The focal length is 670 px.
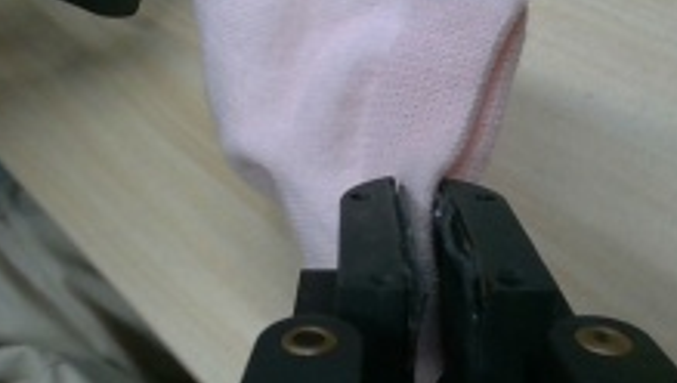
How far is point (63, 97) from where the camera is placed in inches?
9.68

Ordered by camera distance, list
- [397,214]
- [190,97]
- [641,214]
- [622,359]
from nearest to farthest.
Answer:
1. [622,359]
2. [397,214]
3. [641,214]
4. [190,97]

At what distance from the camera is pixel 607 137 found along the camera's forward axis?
155mm

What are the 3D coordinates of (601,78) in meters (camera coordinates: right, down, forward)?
(0.064, -0.027, 0.162)

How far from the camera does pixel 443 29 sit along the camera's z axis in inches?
4.59

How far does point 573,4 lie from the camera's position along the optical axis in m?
0.17

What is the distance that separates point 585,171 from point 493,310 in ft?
0.30

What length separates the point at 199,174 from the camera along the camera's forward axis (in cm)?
20.4

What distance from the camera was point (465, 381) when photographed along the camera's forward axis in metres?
0.08

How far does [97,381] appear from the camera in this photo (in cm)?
24.2

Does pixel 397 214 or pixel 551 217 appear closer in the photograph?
pixel 397 214

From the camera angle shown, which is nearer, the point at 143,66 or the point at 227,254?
the point at 227,254

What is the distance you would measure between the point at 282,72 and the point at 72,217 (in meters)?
0.12

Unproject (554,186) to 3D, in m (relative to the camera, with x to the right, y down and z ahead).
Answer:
(0.051, -0.001, 0.156)

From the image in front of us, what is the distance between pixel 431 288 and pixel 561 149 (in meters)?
0.08

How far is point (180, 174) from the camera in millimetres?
207

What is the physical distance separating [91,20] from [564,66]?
0.18 meters

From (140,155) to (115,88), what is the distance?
1.33 inches

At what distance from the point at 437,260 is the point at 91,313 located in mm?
223

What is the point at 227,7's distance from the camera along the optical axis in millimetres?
136

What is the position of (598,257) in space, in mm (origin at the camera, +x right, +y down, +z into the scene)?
(57, 15, 145)

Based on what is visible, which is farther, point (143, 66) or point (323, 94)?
point (143, 66)

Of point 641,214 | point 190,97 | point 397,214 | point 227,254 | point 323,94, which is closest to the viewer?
point 397,214
